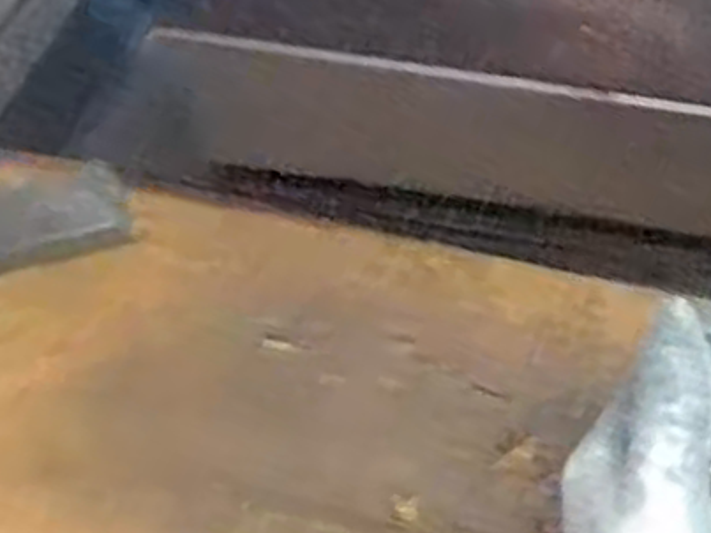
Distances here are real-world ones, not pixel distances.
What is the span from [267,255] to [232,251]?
0.59 inches

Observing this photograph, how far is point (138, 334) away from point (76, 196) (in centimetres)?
6.0

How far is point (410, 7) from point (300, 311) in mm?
131

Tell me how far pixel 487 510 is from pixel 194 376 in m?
0.146

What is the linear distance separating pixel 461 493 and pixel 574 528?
0.295 ft

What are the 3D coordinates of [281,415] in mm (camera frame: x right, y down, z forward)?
(-28, 61, 486)

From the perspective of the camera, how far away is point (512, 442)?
0.434 m

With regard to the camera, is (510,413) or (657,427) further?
(510,413)

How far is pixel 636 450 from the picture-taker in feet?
1.069

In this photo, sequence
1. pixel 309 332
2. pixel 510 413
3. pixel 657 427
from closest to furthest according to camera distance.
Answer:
pixel 657 427 → pixel 510 413 → pixel 309 332

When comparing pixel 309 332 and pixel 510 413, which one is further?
pixel 309 332

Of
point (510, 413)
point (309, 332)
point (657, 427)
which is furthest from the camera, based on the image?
point (309, 332)

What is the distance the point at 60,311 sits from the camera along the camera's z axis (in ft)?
1.697

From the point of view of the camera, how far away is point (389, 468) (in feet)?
1.461

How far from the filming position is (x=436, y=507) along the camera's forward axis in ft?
1.410

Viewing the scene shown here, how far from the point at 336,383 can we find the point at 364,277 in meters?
0.048

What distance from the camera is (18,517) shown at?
46.9 cm

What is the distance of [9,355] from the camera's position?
1.689ft

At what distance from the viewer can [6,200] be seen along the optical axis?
52.0 centimetres

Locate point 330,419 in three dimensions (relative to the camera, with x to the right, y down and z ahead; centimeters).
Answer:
(-0.9, 6.1, 47.3)

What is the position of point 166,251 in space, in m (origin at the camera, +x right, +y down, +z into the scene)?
(-0.075, -0.004, 0.520)

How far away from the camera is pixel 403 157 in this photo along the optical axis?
0.527 m
